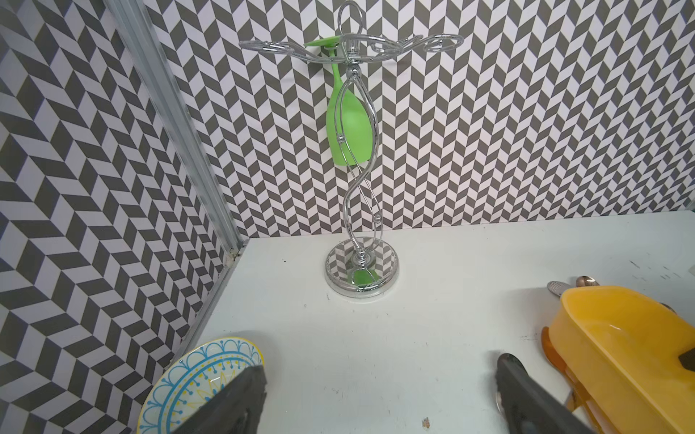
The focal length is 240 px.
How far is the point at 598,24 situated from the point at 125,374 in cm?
86.6

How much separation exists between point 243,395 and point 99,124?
1.377ft

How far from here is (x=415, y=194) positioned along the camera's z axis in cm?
55.4

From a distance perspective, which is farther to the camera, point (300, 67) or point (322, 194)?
point (322, 194)

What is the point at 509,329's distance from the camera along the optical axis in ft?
1.270

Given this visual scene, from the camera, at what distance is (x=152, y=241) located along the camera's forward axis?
0.383 metres

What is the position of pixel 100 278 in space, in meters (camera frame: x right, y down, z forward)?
(-0.338, 0.053, 0.306)

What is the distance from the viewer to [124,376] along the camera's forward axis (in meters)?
0.326

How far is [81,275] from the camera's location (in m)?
0.286

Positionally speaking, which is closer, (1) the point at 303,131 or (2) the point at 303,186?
(1) the point at 303,131

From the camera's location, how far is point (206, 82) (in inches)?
16.08

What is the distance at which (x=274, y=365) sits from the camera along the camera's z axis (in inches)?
13.94

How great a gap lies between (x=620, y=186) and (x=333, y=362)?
739 millimetres

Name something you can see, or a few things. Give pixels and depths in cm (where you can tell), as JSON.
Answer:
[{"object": "green glass", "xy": [348, 127]}, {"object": "patterned plate", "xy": [196, 384], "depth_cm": 30.0}, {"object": "chrome glass rack", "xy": [362, 270]}]

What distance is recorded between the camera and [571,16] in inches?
15.39

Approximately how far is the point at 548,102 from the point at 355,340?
1.770 ft

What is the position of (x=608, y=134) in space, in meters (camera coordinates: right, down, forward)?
(0.496, -0.195, 0.507)

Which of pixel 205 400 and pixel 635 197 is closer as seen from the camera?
pixel 205 400
